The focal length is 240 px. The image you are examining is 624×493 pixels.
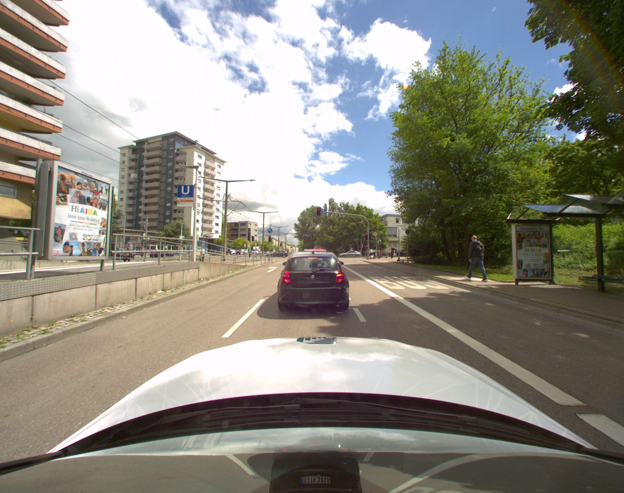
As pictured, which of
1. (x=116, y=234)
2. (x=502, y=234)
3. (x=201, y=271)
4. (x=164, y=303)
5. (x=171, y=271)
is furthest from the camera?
(x=502, y=234)

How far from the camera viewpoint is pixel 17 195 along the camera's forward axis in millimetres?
22161

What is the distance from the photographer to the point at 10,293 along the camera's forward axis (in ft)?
13.0

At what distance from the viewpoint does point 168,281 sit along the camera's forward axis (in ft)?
26.8

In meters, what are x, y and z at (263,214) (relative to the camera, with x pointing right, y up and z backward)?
(-10.54, 6.89, -53.18)

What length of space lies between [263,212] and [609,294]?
5098 cm

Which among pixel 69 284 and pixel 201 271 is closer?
pixel 69 284

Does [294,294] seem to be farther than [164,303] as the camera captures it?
No

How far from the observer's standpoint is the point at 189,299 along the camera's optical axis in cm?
721

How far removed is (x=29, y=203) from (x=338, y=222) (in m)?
49.6

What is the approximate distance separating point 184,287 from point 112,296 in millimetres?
2842

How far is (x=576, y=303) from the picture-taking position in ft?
18.8

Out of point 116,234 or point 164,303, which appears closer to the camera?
point 116,234

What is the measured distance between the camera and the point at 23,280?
168 inches

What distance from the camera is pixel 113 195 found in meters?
6.05

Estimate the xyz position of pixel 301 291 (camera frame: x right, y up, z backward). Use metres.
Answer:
(-0.22, -0.98, -5.42)

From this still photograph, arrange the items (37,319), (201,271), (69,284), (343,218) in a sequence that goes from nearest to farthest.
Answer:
1. (37,319)
2. (69,284)
3. (201,271)
4. (343,218)

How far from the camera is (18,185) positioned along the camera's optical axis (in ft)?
72.5

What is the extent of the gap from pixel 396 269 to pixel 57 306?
15.5m

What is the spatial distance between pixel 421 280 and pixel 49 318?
1161cm

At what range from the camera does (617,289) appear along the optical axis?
27.6ft

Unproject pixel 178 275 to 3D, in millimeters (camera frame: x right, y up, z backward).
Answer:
(-4769, -1024, -8791)

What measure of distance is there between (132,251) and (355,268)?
13697 mm
